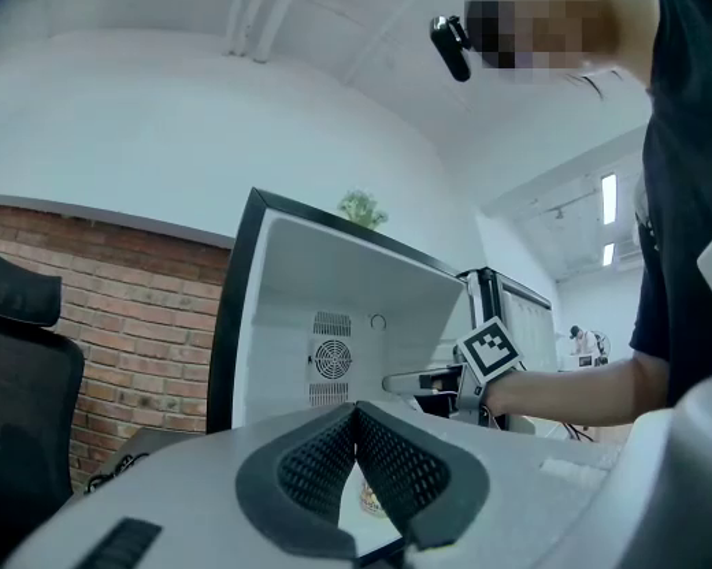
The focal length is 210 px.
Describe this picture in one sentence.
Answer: A dark gripper is in front of an open, mostly empty small fridge in a white-walled room, while a person in a dark shirt reaches toward it with a device bearing a black-and-white square marker.
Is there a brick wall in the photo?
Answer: Yes, there is a brick wall on the left side.
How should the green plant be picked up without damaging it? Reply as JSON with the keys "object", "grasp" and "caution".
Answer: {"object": "green plant", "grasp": "hold it low, by its base or pot if it has one, and lift gently", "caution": "avoid squeezing or pulling the leaves"}
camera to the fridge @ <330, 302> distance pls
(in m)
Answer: 0.450
